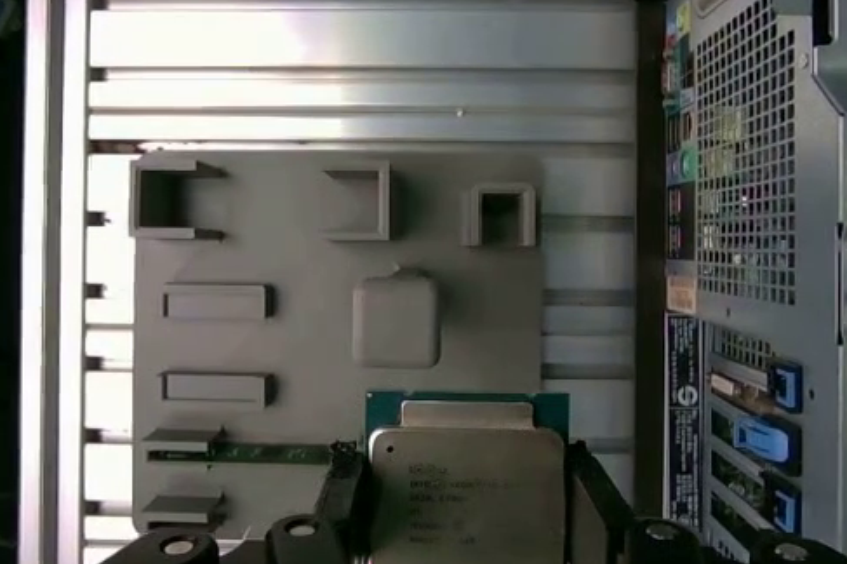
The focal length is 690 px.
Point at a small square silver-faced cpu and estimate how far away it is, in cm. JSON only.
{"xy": [468, 477], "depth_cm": 14.8}
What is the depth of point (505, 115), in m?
0.371
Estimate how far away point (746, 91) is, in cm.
26.1
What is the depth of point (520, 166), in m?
0.367
